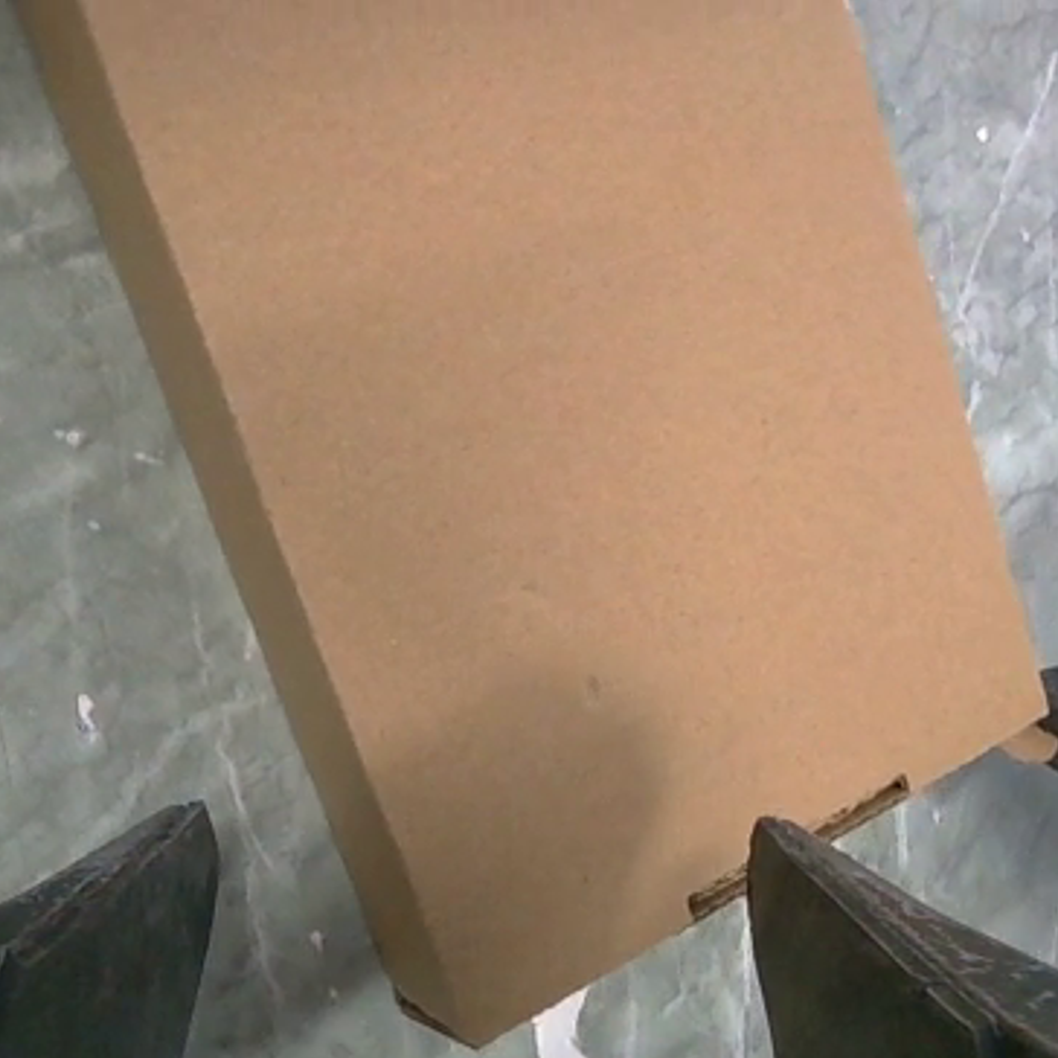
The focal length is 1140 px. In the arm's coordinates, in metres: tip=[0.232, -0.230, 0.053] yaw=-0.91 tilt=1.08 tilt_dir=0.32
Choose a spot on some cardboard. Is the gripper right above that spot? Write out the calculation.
Cardboard: pixel (536, 300)
Where the gripper would land: (456, 844)
Error right in the picture: about 0.009 m
Error up in the picture: about 0.078 m
Picture right, in the arm's axes = (cos(yaw), sin(yaw)) = (cos(-0.91), sin(-0.91)) = (0.614, -0.790)
Picture up, in the arm's axes = (-sin(yaw), cos(yaw)) = (0.790, 0.614)
Move = error right * picture right + error up * picture up = 0.009 * (0.614, -0.790) + 0.078 * (0.790, 0.614) = (0.067, 0.041) m
Target = tip + move = (0.232, -0.230) + (0.067, 0.041) = (0.299, -0.189) m
Length of the move = sqrt(0.067^2 + 0.041^2) = 0.079 m
Lined up (within 0.02 m)? 0.079 >= 0.02, so no
